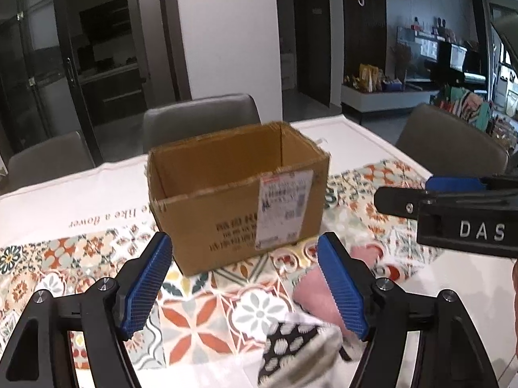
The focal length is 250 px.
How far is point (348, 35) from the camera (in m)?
2.163
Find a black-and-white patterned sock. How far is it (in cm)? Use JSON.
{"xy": [297, 349], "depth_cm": 18.8}
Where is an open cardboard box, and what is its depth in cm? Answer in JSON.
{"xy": [243, 195], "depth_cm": 28.6}
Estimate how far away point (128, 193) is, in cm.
53.3
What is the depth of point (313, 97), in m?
3.290
